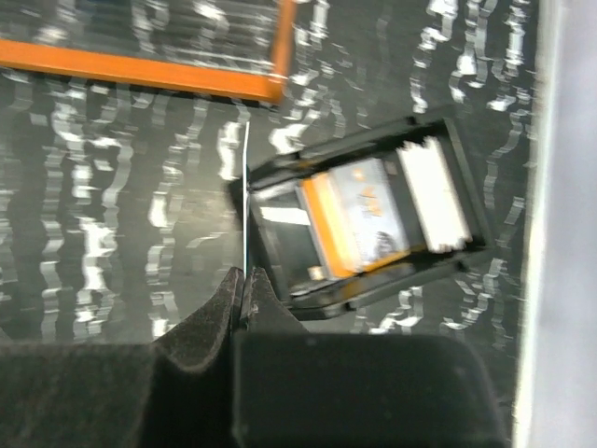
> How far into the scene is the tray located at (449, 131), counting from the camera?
Approximately 32.9 centimeters.
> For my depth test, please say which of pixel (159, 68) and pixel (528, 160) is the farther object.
The farther one is pixel (528, 160).
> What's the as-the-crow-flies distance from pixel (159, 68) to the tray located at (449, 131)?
Best guess: 24.3 centimeters.
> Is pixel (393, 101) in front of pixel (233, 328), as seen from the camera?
no
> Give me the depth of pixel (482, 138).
Roughly 39.6 centimeters from the viewpoint.
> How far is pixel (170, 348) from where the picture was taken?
Its depth is about 7.4 centimeters.
